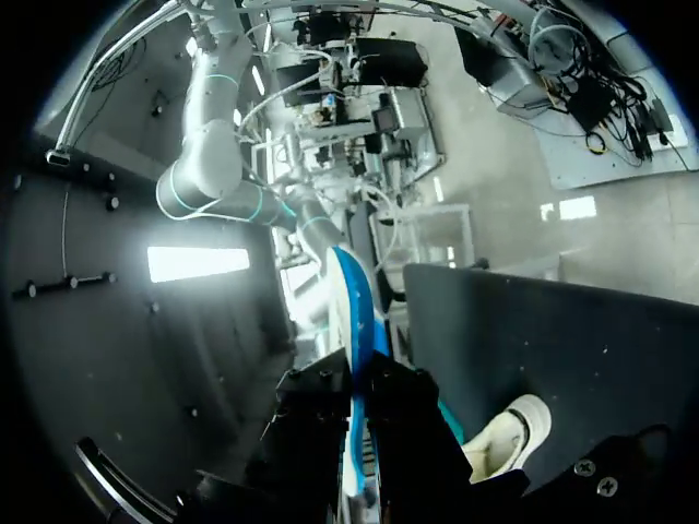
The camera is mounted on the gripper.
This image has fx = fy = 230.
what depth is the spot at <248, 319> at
4.42 m.
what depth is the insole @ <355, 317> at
0.09 m.
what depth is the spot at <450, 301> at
0.46 m.
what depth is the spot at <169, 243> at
2.32 m.
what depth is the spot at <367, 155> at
2.96 m.
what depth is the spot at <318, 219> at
0.49 m.
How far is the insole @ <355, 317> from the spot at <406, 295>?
0.72 m.
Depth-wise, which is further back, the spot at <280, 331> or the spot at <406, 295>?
The spot at <280, 331>.
